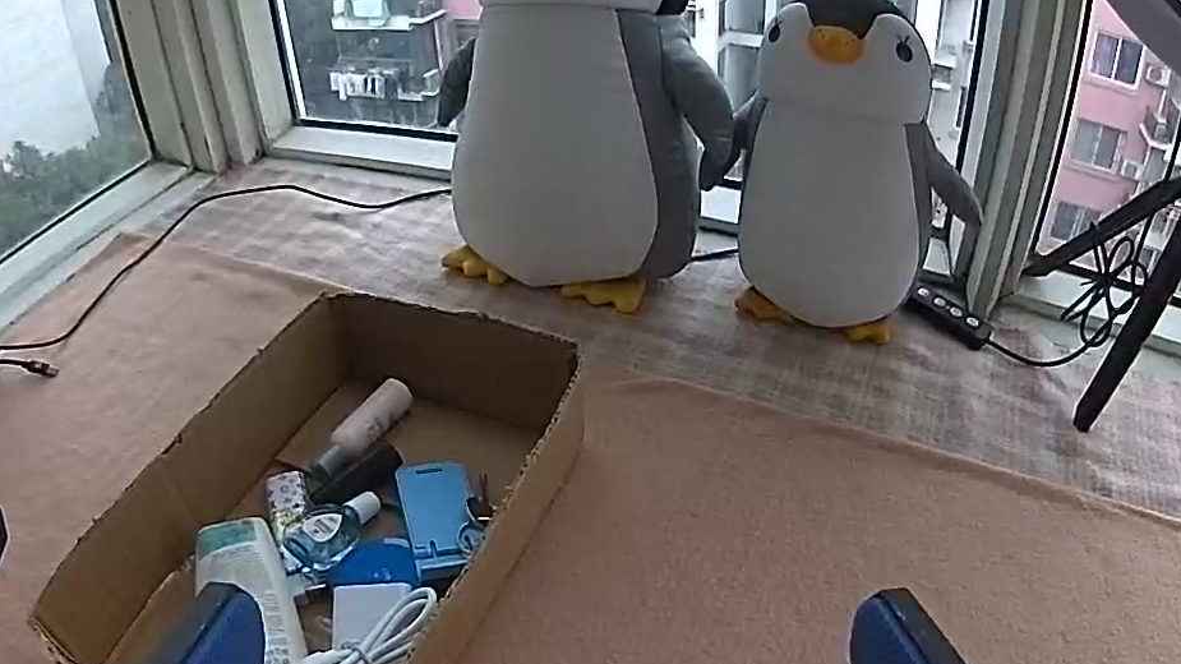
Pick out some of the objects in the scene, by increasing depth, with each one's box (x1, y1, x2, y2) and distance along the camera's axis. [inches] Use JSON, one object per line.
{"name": "blue bottle", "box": [283, 492, 382, 575], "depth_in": 14.0}
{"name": "white bottle", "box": [306, 378, 412, 487], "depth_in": 16.2}

